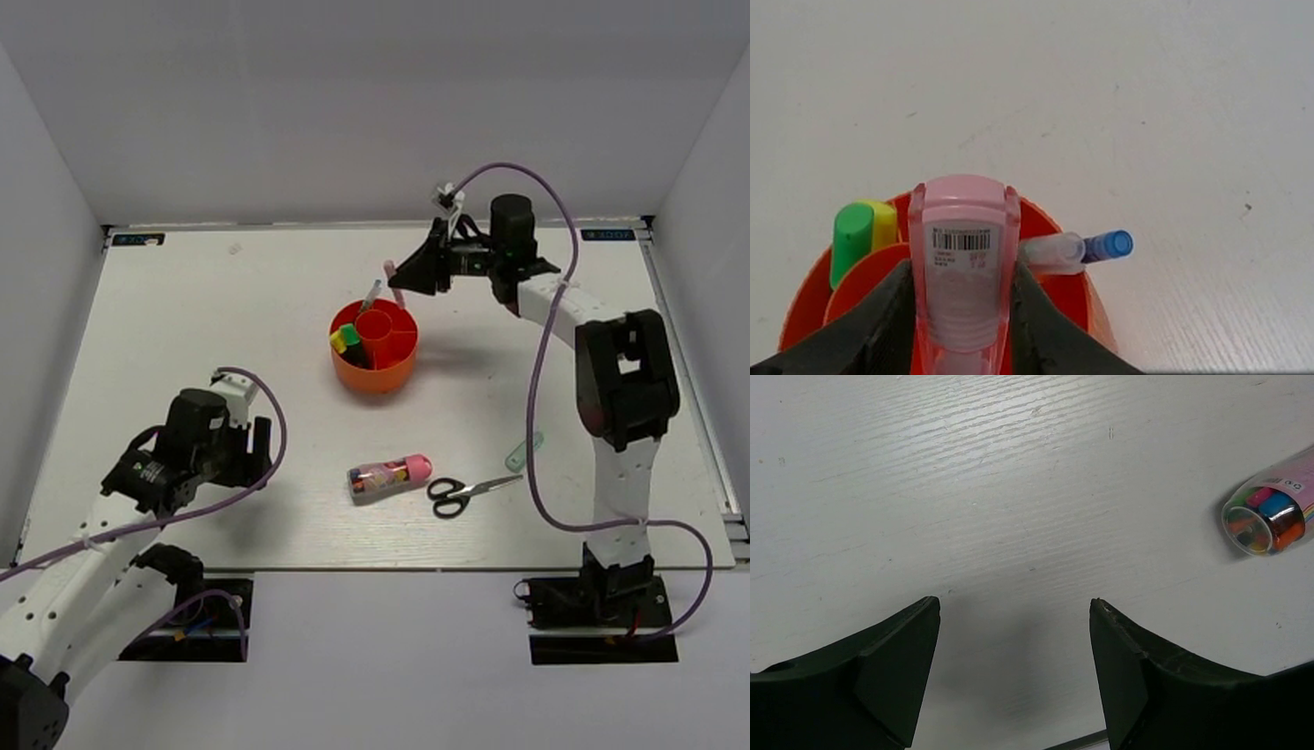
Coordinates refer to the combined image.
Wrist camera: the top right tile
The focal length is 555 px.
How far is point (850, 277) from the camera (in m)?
0.233
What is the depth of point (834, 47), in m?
0.536
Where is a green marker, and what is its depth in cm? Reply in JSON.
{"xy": [852, 242], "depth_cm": 23.5}
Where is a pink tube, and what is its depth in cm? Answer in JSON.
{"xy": [963, 261], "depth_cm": 13.3}
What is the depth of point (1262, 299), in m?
0.281
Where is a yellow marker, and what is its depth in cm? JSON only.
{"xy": [886, 218], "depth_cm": 25.4}
